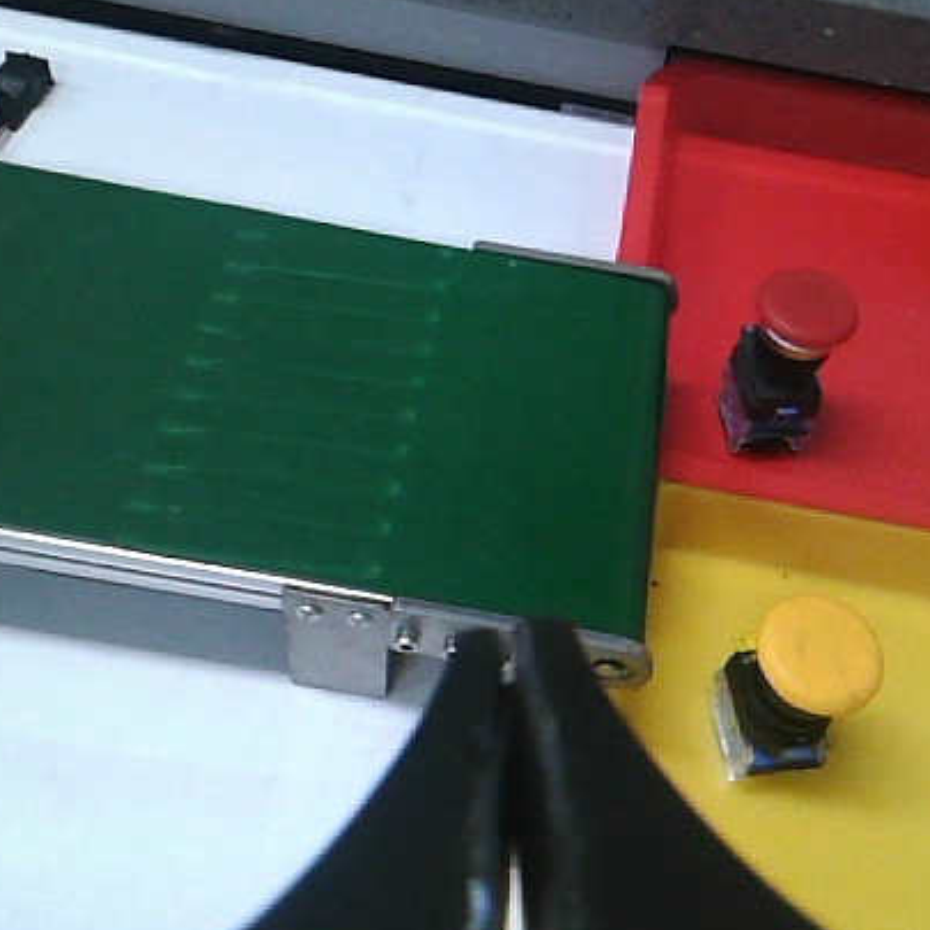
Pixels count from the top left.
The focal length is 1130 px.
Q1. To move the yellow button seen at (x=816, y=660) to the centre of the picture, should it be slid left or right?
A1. left

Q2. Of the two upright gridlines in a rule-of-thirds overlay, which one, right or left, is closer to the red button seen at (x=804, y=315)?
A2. right

